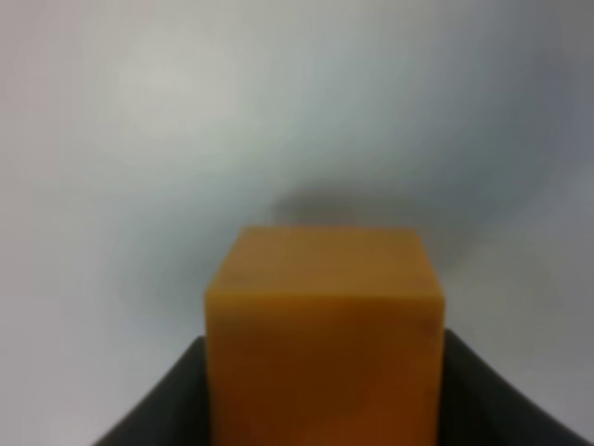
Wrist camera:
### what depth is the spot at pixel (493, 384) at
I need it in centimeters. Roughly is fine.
Approximately 11 cm.

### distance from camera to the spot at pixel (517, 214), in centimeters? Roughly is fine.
Approximately 16 cm.

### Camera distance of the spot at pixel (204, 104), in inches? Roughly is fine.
Approximately 6 in.

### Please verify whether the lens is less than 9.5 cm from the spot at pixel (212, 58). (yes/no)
No.

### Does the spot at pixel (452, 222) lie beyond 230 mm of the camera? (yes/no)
No.

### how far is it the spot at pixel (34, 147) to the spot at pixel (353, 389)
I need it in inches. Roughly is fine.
Approximately 4 in.

